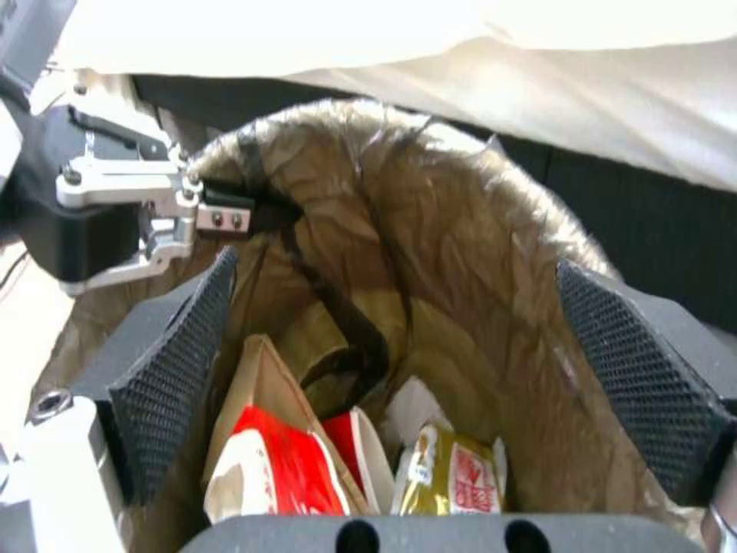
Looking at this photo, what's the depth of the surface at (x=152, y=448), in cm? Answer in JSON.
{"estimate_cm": 7.8}
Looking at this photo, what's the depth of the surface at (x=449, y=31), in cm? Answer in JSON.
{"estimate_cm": 36.9}
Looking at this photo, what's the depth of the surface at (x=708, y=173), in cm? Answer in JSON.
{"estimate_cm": 36.4}
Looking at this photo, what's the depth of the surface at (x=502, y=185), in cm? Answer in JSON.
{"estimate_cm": 13.3}
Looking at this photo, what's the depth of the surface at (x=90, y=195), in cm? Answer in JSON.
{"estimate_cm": 14.4}
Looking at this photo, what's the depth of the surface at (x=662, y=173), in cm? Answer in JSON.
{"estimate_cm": 38.9}
